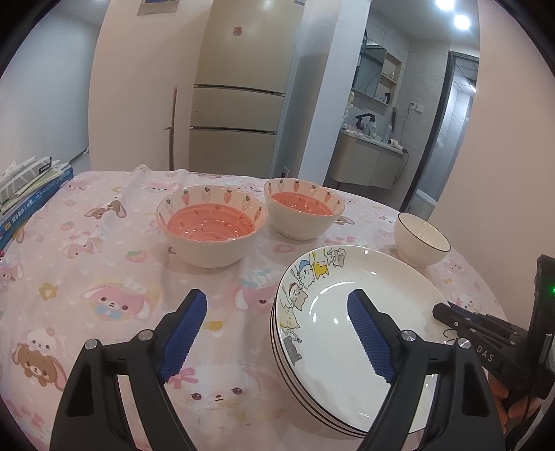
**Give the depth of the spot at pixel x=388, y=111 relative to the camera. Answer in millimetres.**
1800 mm

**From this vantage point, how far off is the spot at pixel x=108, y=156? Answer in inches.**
48.6 in

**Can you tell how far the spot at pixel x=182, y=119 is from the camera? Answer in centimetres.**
119.6 cm

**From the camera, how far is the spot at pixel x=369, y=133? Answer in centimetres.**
185.5 cm

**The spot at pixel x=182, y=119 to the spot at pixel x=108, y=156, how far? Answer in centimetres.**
74.0 cm

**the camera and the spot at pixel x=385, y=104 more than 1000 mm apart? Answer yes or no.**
Yes

